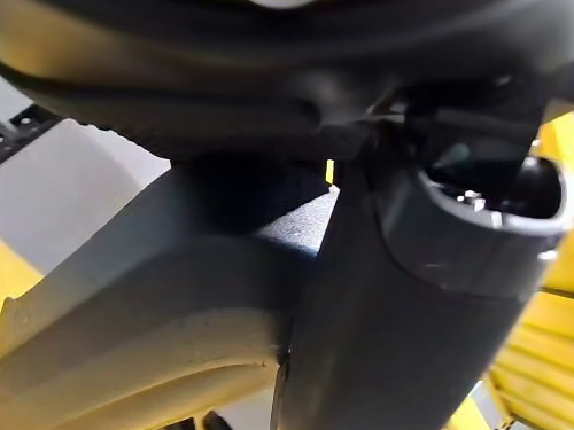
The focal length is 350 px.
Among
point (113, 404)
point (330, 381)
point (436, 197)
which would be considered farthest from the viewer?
point (113, 404)

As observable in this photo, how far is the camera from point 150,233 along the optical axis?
0.324ft

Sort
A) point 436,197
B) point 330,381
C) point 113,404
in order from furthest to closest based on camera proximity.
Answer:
1. point 113,404
2. point 330,381
3. point 436,197

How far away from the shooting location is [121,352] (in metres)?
0.105

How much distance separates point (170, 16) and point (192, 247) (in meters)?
0.056

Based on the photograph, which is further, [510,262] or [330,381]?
[330,381]

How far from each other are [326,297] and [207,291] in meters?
0.035

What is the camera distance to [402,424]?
8.6cm

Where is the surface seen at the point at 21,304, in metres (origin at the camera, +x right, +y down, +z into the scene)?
(-0.097, 0.033, 0.124)

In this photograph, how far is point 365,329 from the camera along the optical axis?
73 millimetres

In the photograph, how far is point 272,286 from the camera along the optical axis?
0.301 ft

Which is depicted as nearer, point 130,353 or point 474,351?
point 474,351

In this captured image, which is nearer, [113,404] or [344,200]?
[344,200]

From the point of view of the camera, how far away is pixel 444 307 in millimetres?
68

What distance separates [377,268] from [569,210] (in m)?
0.034

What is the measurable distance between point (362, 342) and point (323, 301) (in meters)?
0.012

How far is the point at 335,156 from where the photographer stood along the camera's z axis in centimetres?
9.7

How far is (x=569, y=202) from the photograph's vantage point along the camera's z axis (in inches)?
2.44

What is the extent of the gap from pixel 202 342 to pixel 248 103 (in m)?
0.072

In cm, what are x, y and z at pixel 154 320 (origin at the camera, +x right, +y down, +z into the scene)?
(-3.8, 3.1, 9.9)

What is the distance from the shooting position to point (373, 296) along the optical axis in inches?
2.74

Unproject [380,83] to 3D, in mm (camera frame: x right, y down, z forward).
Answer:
(15, -21, 57)
